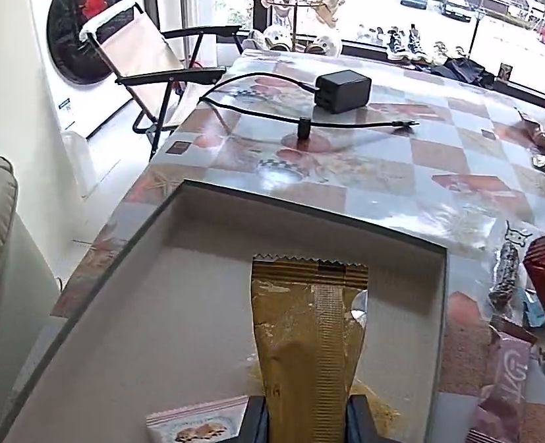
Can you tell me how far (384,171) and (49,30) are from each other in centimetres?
128.1

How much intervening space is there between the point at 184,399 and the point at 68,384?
7.4 centimetres

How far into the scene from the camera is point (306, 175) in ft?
1.239

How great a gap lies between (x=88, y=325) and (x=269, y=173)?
217 millimetres

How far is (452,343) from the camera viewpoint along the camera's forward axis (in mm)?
243

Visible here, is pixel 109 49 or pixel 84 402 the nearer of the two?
pixel 84 402

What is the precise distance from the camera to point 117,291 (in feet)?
0.825

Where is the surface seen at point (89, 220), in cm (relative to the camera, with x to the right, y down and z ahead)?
(-56.1, -2.4, 116.1)

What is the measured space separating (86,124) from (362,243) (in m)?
1.451

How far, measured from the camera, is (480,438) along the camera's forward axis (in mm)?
187

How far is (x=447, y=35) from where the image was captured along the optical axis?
1.895m

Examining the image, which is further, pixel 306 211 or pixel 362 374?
pixel 306 211

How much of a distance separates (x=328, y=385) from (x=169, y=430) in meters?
0.115

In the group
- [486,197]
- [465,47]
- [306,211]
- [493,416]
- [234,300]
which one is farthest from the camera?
[465,47]

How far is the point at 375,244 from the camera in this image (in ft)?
0.924

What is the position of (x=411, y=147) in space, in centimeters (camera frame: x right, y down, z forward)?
(15.1, -8.6, 42.7)

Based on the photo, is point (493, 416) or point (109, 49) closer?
point (493, 416)

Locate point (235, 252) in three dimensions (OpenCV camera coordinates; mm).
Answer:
(-27, 23, 297)

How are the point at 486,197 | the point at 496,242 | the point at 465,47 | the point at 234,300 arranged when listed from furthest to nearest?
the point at 465,47 → the point at 486,197 → the point at 496,242 → the point at 234,300

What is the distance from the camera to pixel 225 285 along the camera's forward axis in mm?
275

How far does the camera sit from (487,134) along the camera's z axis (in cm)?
47.9

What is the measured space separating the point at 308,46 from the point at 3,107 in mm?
1161

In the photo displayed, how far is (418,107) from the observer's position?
0.514 m
